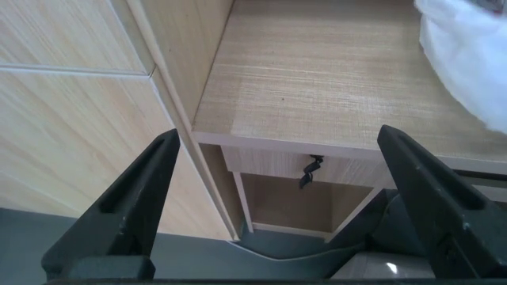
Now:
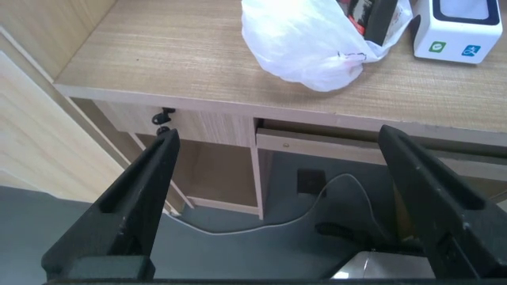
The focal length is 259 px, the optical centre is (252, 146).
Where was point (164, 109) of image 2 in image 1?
[313, 157]
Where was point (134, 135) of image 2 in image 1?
[237, 175]
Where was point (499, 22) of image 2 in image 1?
out of view
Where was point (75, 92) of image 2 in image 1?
[216, 139]
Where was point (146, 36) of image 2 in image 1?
[280, 69]
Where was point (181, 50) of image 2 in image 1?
[329, 86]
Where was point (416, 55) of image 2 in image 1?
out of view
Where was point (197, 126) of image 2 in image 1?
[338, 170]
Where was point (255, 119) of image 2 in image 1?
hidden
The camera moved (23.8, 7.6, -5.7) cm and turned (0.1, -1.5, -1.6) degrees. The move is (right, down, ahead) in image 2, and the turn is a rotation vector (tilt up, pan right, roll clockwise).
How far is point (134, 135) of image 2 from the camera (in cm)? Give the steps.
Match in image 1: (237, 175)
Lens distortion: small
Without the rotation = (237, 175) rotated by (-0.1, 1.5, 1.6) degrees = (243, 175)
Disparity in x = 243 − 134 = 109 px
Pixels from centre = 243 − 252 = -9 px
Depth = (focal length × move right − pixels from centre × move ahead) ÷ disparity = (259 × 23.8 − (-9) × (-5.7)) ÷ 109 = (6164.2 − 51.3) ÷ 109 = 6112.9 ÷ 109 = 56.1 cm
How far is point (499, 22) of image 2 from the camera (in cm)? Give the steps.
Match in image 1: out of view, so can't triangulate
Estimated depth ≈ 33.9 cm
